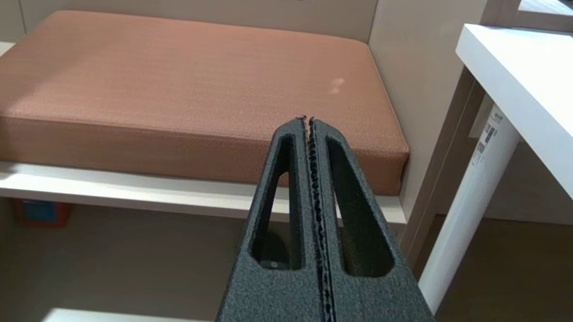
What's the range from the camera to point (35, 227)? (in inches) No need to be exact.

40 inches

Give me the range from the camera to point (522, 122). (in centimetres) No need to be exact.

39 centimetres

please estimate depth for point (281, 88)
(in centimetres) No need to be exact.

77 centimetres

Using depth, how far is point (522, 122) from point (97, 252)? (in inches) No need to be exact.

35 inches

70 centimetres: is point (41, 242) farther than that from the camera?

yes

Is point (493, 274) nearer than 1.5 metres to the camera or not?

yes

